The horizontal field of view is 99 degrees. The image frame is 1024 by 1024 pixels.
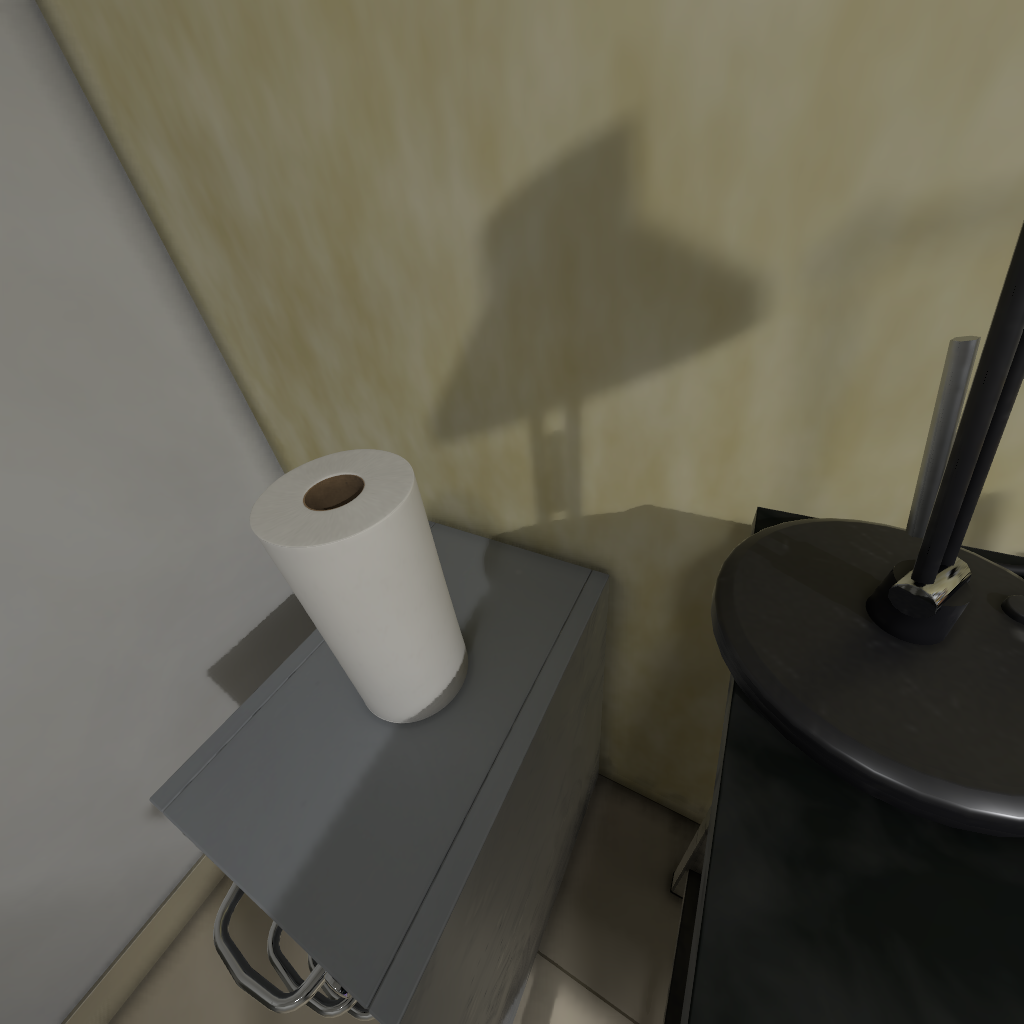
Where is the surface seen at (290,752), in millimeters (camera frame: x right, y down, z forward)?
(-201, 219, 398)

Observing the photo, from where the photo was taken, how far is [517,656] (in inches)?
17.68

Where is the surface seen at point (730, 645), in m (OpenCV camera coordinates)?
(0.112, 0.068, 0.223)

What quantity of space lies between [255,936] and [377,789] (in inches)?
29.21

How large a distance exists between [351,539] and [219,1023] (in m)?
0.98

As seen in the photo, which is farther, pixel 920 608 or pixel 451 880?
pixel 451 880

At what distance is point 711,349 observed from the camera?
12.74 inches

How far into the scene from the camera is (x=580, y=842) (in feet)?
2.72

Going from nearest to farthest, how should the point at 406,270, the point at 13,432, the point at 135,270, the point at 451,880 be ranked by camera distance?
the point at 451,880, the point at 406,270, the point at 13,432, the point at 135,270

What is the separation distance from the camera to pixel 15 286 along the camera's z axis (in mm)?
449

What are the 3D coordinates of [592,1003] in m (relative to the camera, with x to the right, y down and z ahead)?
(0.124, 0.756, 0.673)

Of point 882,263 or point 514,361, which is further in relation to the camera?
point 514,361

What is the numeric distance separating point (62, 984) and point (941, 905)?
1098mm

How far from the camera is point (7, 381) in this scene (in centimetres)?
46.0

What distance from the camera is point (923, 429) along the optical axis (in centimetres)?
29.2

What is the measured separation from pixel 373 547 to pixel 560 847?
0.66 metres

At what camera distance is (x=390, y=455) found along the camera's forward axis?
33.4 cm

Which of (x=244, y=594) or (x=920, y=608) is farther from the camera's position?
(x=244, y=594)

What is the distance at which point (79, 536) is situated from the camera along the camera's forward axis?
0.54 meters

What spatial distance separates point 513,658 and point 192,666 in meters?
0.58

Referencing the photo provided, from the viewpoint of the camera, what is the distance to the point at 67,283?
48.2 centimetres

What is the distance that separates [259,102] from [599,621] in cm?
60.1

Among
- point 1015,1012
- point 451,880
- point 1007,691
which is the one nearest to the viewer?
point 1015,1012
